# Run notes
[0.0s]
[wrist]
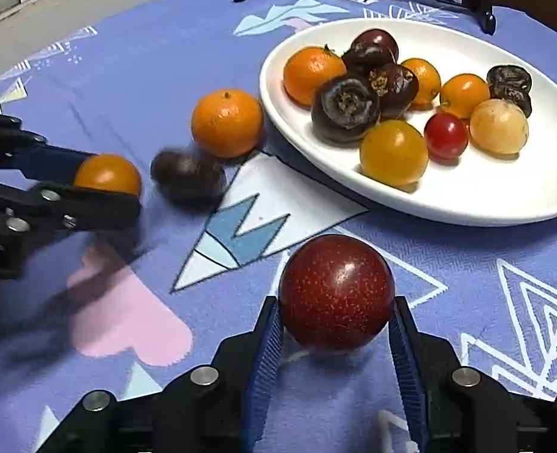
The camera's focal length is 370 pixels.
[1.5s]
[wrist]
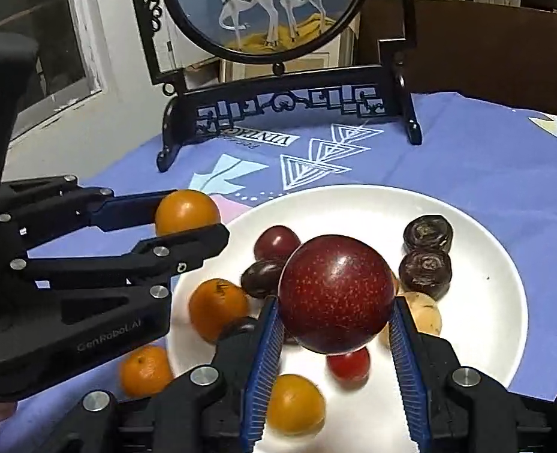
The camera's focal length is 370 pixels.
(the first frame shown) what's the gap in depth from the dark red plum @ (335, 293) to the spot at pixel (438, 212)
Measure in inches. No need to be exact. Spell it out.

Two inches

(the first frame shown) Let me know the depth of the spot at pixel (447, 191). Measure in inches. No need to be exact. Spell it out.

Eight inches

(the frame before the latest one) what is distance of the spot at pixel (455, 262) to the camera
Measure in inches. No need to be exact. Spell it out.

Seven inches

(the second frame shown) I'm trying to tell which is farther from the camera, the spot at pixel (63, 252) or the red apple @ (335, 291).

The spot at pixel (63, 252)

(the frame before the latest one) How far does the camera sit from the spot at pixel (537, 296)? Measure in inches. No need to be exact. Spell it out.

Six inches

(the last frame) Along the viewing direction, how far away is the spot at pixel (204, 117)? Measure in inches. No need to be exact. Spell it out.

Twenty-two inches

